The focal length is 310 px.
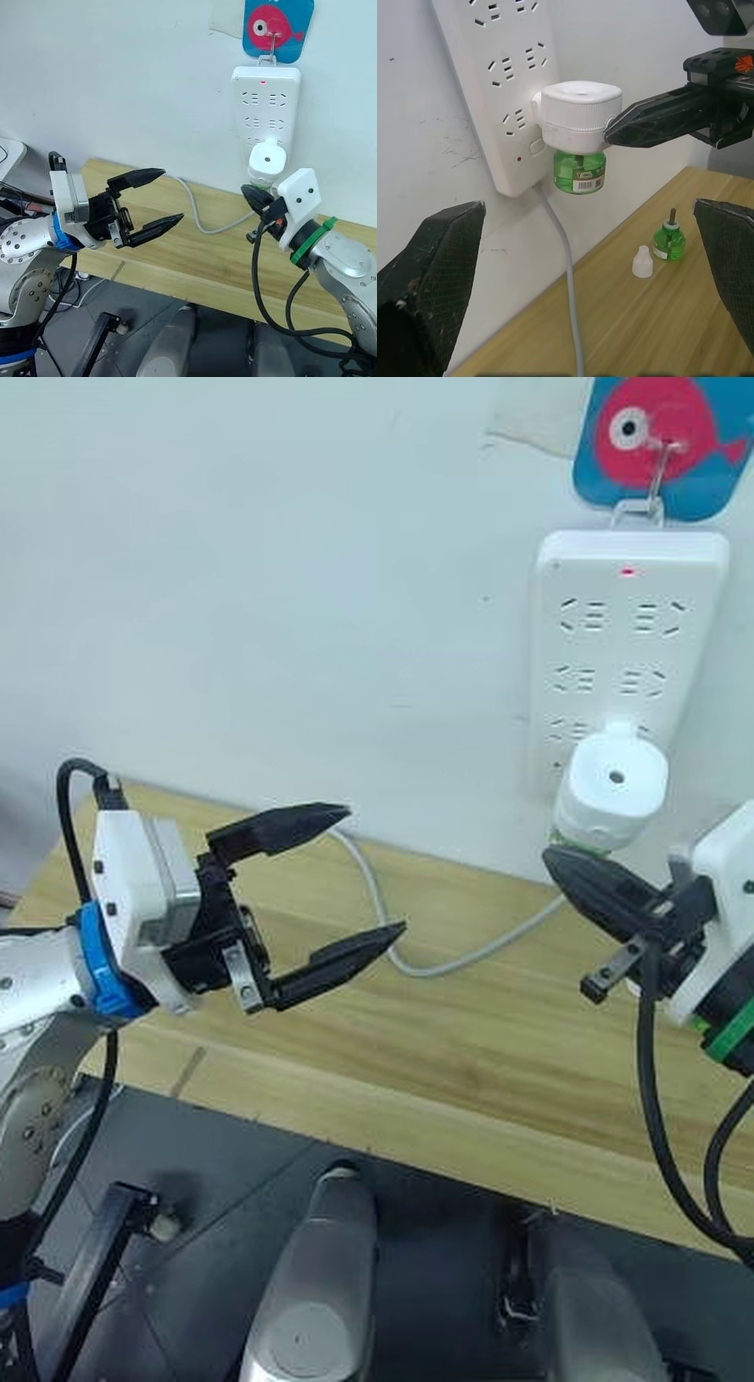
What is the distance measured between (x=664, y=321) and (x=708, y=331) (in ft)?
0.155

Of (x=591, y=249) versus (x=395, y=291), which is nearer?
(x=395, y=291)

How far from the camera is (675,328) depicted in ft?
1.135

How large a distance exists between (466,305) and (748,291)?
7.2 centimetres

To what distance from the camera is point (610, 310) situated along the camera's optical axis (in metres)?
0.372

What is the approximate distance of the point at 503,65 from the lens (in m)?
0.223

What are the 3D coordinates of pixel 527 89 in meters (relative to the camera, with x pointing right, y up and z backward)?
(-0.031, 0.079, -0.246)

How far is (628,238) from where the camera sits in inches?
19.13

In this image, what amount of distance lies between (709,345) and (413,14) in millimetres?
396

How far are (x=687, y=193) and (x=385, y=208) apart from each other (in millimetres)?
526

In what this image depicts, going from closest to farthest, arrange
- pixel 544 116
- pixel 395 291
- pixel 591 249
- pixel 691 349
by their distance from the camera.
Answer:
pixel 395 291 → pixel 544 116 → pixel 691 349 → pixel 591 249

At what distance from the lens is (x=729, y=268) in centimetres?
8.2

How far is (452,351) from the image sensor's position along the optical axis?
0.074 meters

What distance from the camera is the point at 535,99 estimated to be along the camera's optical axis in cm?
24.9

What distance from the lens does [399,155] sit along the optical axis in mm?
216

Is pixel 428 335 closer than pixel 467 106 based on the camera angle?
Yes

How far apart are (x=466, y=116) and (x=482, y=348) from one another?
0.252 m

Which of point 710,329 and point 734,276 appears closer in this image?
point 734,276

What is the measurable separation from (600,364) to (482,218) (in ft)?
0.928

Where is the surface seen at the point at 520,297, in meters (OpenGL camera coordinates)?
(-0.054, -0.129, -0.368)

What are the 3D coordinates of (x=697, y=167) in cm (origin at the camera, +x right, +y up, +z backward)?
(29.7, 4.8, -69.4)

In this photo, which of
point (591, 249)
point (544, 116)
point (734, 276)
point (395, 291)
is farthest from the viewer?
point (591, 249)

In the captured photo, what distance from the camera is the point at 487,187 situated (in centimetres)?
28.2
